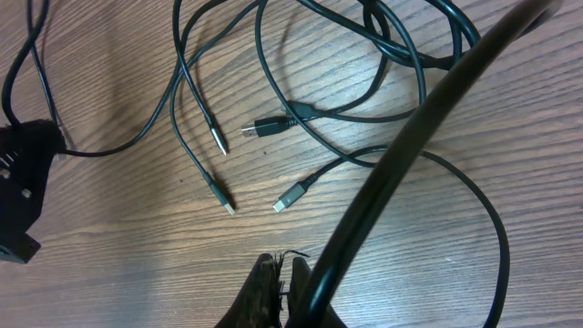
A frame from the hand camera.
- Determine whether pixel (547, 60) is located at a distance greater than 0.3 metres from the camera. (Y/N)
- N.
